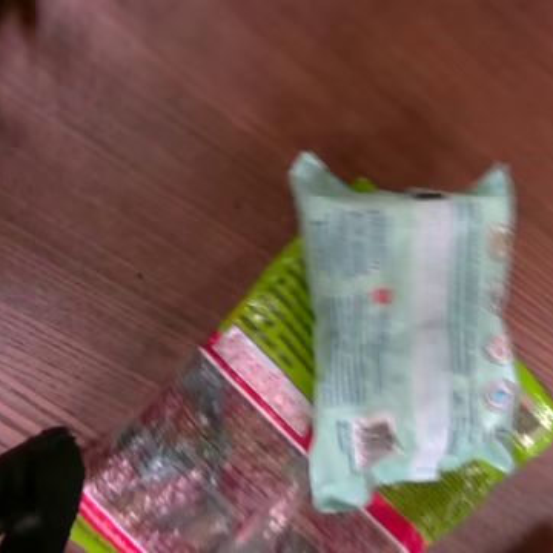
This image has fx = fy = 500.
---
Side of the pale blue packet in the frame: right.
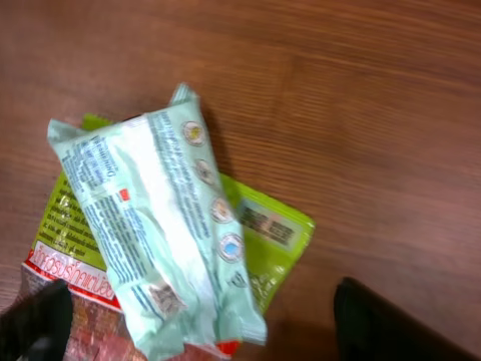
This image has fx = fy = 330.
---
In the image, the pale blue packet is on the left.
